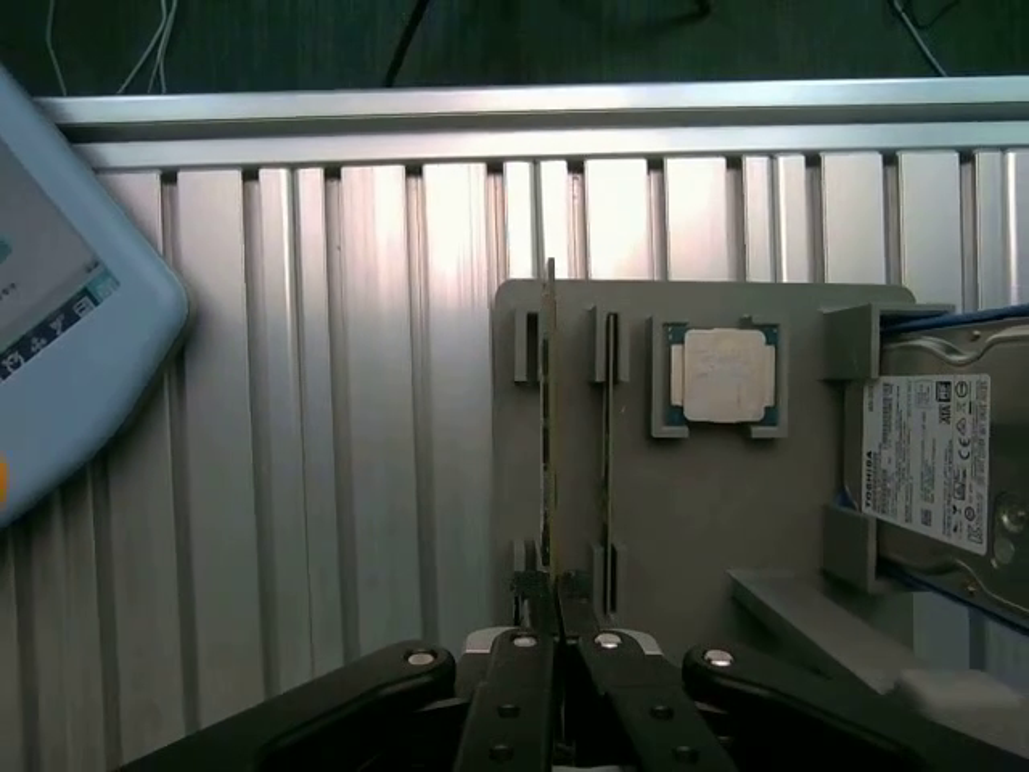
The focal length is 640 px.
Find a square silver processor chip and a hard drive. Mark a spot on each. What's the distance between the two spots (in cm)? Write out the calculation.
Square silver processor chip: pixel (725, 373), depth ~ 29.0 cm
Hard drive: pixel (941, 465), depth ~ 23.3 cm
Offset in the image plane ~ 7.1 cm
Depth offset = 29.0 - 23.3 = 5.7 cm
Distance = sqrt(offset in the image plane**2 + depth offset**2) = sqrt(7.1**2 + 5.7**2) = 9.1 cm
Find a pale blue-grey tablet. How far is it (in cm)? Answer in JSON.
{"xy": [65, 338], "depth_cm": 27.1}
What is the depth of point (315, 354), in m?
0.31
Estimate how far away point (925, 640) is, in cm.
31.6
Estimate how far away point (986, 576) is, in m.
0.21
